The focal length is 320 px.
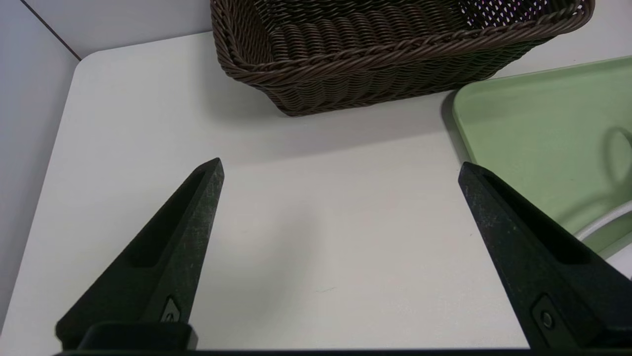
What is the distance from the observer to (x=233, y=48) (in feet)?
0.818

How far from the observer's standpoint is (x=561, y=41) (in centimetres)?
35.6

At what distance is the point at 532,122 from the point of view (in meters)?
0.308

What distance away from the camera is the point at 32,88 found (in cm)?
34.7

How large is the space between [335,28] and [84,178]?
0.325m

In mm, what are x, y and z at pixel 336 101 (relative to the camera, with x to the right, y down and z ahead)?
(22, -79, 321)

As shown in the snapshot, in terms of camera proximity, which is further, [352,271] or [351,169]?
[351,169]

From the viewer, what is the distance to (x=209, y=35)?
0.414 m

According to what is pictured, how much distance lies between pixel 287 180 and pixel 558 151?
0.254m

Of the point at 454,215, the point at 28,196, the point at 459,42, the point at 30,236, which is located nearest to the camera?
the point at 459,42

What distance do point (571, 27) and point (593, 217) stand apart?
15.3 cm

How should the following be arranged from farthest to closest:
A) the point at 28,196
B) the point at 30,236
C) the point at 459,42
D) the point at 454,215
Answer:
the point at 28,196 → the point at 30,236 → the point at 454,215 → the point at 459,42

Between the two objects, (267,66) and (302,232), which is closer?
(267,66)

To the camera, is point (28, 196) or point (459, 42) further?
point (28, 196)

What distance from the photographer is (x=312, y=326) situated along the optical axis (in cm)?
24.7

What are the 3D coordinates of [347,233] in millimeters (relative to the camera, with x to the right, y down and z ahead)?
(28, 46, 278)

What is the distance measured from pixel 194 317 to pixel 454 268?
0.215m

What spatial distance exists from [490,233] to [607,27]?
0.422m

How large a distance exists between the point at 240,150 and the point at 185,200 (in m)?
0.237

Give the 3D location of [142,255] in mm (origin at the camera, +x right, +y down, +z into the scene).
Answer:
(-42, 18, 76)

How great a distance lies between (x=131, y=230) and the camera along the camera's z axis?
298mm

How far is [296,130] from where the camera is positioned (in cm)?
33.2

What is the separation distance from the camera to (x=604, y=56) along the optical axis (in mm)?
341
